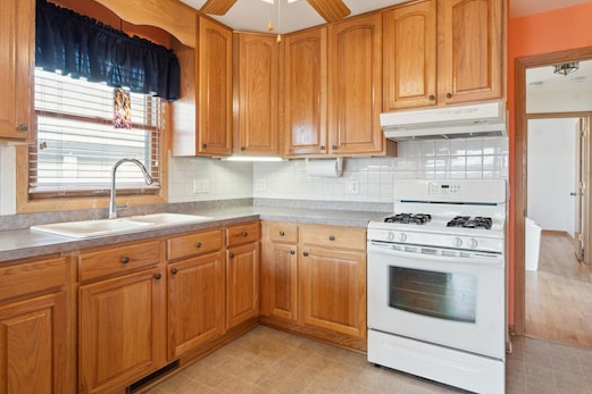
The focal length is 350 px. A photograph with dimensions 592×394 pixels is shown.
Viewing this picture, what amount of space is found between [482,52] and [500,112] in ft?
1.44

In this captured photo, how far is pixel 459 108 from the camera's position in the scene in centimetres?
202

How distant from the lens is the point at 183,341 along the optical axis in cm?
217

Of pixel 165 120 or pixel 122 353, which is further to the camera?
pixel 165 120

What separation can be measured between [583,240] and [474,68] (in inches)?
158

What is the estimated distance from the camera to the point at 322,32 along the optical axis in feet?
8.91

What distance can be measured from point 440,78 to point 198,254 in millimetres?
1938

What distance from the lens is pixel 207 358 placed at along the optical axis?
2365mm

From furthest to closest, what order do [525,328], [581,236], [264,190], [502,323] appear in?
[581,236] > [264,190] > [525,328] > [502,323]

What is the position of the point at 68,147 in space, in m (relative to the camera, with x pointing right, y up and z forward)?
(-1.37, 0.30, 2.19)

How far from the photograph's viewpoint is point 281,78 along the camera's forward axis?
9.59 feet

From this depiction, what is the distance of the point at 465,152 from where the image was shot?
2.51m

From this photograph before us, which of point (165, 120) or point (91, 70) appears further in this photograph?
point (165, 120)

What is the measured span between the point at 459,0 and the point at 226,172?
7.32 feet

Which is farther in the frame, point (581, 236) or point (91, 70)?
point (581, 236)

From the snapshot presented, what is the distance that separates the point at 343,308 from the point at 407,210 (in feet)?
2.76

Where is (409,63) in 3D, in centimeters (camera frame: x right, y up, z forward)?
(79, 93, 235)

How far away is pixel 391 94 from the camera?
95.9 inches

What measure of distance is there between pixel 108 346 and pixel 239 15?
7.46ft

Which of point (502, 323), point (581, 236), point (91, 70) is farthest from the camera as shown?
point (581, 236)

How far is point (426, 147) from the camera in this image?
2.66m

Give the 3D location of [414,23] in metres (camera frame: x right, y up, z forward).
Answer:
(0.81, 1.19, 2.32)

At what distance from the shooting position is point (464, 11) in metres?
2.13
